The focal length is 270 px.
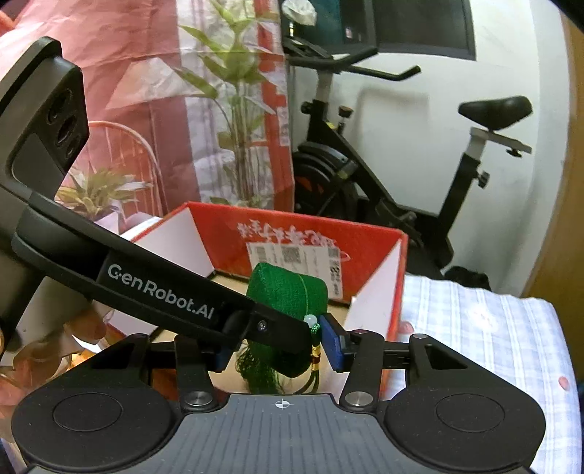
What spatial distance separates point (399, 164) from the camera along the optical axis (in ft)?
3.523

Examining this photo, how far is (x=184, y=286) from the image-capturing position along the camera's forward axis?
0.070 m

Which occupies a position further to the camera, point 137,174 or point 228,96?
point 228,96

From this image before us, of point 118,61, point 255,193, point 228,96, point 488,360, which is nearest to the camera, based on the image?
point 488,360

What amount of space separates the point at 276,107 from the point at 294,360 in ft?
3.049

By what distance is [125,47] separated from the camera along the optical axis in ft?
1.472

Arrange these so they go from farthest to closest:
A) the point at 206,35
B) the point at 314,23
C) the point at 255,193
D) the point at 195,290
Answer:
the point at 314,23
the point at 255,193
the point at 206,35
the point at 195,290

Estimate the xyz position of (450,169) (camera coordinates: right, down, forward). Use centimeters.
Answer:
(70.3, -35.2, 91.6)

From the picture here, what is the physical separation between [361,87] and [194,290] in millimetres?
1290

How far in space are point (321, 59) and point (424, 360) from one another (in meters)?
0.812

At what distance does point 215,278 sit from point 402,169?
0.999 m

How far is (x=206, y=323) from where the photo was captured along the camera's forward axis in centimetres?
7.7

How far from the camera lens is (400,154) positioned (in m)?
1.047

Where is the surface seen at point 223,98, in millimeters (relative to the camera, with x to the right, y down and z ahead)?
(-169, -478, 721)

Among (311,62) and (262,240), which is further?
(311,62)

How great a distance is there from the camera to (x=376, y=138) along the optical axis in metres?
1.097

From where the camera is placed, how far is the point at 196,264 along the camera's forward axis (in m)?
0.404

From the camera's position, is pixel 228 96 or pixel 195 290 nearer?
pixel 195 290

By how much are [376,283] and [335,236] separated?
7.3cm

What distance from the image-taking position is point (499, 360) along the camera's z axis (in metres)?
0.243

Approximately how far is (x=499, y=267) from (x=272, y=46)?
1.256 metres

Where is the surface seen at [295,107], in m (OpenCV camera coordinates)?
(0.072, -0.620, 1.021)

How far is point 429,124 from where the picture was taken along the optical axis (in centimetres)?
89.3
